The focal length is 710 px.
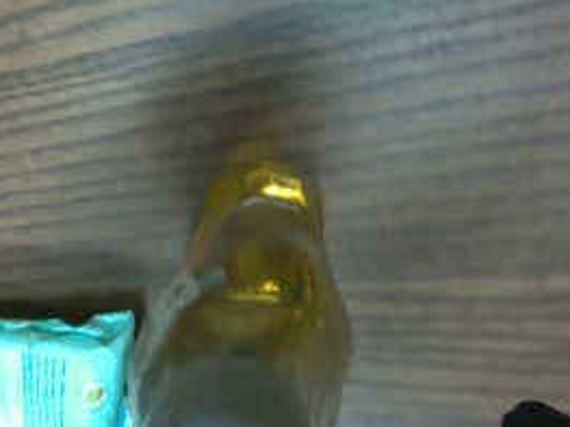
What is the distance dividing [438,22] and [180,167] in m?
0.10

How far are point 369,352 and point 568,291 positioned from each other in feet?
0.24

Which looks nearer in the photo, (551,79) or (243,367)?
(243,367)

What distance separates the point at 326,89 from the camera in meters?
0.26

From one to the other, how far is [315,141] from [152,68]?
6.6cm

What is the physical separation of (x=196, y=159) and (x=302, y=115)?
4.2 cm

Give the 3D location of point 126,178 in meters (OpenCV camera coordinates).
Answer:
(-0.061, -0.013, 0.264)

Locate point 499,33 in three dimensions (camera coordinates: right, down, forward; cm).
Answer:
(7.2, -6.2, 25.4)

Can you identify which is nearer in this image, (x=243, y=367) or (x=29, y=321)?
(x=243, y=367)

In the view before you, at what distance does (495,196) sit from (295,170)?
2.79 inches

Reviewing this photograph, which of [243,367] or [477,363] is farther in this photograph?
[477,363]

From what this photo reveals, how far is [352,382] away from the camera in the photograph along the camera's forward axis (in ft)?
0.93

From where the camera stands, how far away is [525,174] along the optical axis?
26.5 cm

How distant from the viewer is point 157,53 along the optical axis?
0.833 ft

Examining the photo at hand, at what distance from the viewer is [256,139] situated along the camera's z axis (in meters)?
0.26

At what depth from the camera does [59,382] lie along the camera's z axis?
0.816 feet

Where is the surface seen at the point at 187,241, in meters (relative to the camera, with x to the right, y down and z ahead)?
(-0.038, 0.011, 0.269)

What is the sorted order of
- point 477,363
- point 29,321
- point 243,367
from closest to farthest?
1. point 243,367
2. point 29,321
3. point 477,363

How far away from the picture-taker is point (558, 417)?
0.310ft

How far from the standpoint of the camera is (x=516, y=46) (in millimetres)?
255

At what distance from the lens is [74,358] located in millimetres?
247

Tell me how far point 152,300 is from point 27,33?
4.49 inches

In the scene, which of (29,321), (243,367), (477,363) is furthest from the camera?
(477,363)
